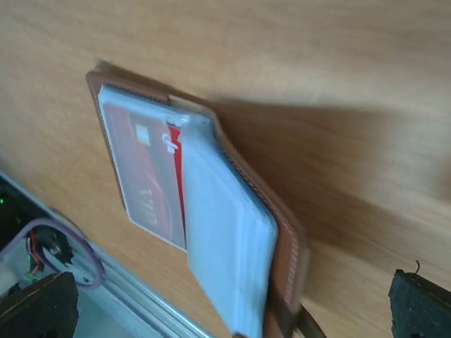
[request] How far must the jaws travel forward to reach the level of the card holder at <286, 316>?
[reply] about 0.014m
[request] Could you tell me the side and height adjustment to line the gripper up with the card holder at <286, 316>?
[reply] 0.019m right, 0.027m down
